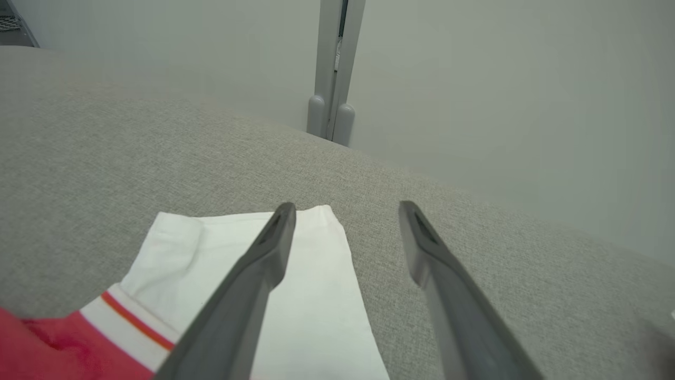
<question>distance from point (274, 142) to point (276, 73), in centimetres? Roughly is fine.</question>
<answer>39 centimetres</answer>
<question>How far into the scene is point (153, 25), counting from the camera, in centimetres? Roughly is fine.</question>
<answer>60 centimetres</answer>
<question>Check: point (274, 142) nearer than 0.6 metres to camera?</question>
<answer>Yep</answer>
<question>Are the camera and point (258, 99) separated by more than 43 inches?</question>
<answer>Nope</answer>
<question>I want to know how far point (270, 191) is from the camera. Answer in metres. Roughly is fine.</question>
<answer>0.21 metres</answer>
